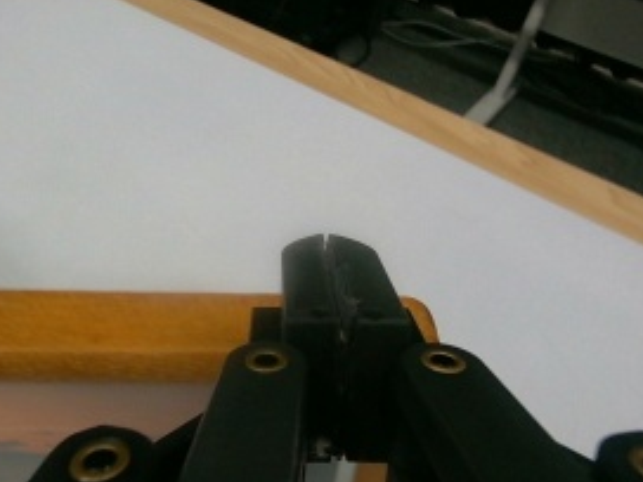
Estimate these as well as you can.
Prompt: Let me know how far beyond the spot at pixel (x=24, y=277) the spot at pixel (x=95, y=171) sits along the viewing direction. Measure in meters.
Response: 0.066

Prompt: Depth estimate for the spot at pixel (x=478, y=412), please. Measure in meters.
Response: 0.062

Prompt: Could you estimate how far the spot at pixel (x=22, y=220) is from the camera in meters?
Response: 0.291

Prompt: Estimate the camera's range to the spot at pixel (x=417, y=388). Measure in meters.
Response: 0.066

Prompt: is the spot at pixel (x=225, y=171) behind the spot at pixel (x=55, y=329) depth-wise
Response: yes

